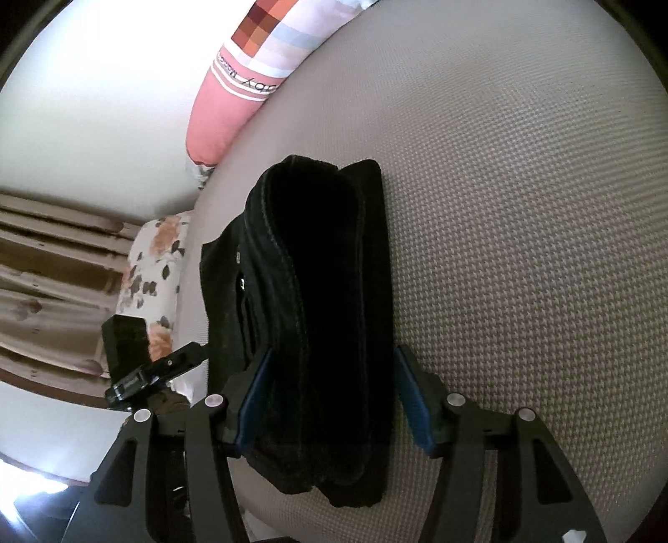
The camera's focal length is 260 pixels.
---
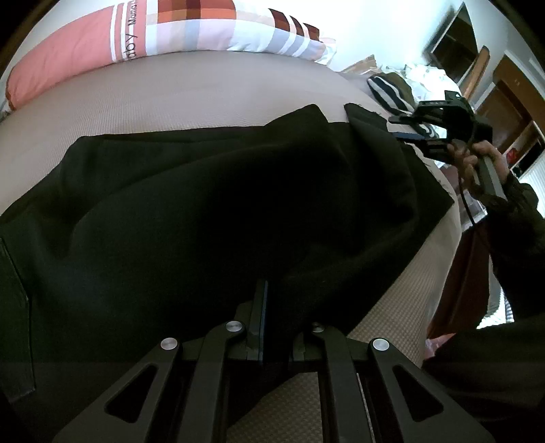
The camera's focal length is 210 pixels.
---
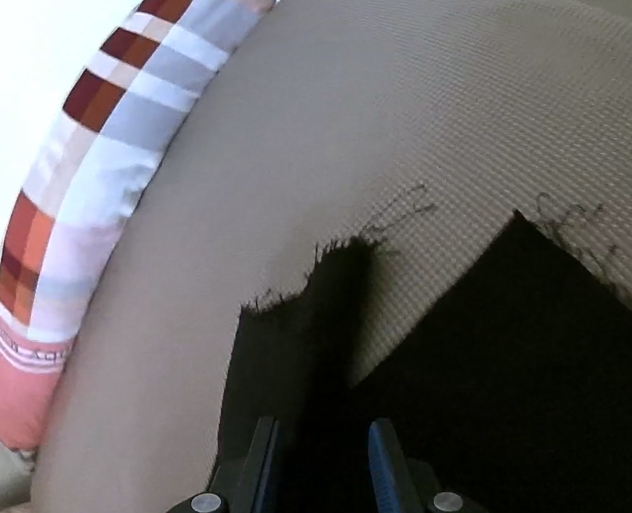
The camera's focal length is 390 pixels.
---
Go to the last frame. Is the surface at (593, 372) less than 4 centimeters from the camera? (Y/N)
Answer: N
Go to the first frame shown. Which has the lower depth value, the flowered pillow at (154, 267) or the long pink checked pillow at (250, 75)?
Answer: the long pink checked pillow
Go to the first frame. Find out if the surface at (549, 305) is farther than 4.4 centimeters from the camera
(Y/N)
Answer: Y
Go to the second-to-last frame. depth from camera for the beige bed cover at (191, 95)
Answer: 22.0 centimeters
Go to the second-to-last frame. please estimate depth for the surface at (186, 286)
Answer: 11.7 centimeters
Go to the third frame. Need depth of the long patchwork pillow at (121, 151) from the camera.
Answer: 37.7 centimeters
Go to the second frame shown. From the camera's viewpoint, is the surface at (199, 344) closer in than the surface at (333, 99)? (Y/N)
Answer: Y
